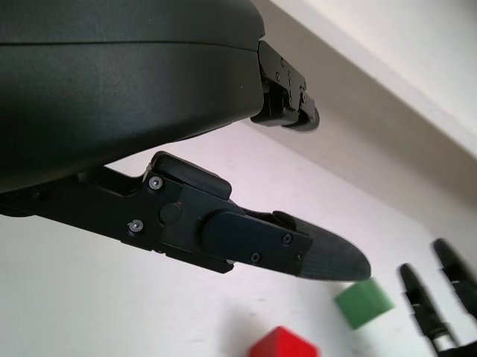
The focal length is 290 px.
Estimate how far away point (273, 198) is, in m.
0.432
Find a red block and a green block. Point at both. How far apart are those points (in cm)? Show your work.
Red block: pixel (284, 345), depth ≈ 22.9 cm
Green block: pixel (363, 303), depth ≈ 34.4 cm
Offset across the image ≈ 11.3 cm
Depth offset = 34.4 − 22.9 = 11.5 cm
Straight-line distance = √(offset across the image² + depth offset²) = √(11.3² + 11.5²) = 16.1 cm
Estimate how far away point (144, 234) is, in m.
0.082
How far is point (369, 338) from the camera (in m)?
0.363
